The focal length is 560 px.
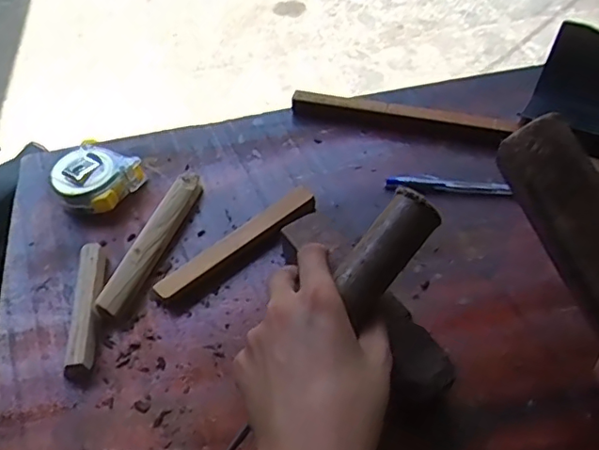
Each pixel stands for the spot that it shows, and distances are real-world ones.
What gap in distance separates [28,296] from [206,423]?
19.2cm

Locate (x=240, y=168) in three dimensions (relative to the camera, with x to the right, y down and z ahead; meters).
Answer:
(-0.057, -0.055, 0.542)

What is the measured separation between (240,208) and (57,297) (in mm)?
168

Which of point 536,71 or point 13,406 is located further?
point 536,71

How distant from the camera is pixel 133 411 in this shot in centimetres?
39.3

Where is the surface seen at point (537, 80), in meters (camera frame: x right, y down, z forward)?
(0.283, -0.172, 0.671)

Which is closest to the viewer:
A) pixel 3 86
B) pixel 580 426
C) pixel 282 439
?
pixel 282 439

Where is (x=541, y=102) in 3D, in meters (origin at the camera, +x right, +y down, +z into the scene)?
(0.292, -0.148, 0.681)

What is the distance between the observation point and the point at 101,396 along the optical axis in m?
0.401

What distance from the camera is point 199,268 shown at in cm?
45.2

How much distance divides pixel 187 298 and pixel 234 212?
0.096 meters

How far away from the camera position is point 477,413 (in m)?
0.387

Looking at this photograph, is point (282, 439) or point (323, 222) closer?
point (282, 439)

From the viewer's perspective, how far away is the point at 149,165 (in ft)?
1.809

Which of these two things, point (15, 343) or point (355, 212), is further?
point (355, 212)

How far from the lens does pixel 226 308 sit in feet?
1.451

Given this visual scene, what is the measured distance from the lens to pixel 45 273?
47.3cm

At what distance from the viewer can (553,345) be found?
0.421 m

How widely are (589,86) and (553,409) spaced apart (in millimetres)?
442

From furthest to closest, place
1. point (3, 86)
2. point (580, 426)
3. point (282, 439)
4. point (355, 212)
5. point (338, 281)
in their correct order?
point (3, 86) > point (355, 212) > point (580, 426) > point (338, 281) > point (282, 439)

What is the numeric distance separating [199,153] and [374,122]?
0.587 feet

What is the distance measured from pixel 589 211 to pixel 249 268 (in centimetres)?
25.2

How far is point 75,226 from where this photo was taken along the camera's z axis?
50.7cm
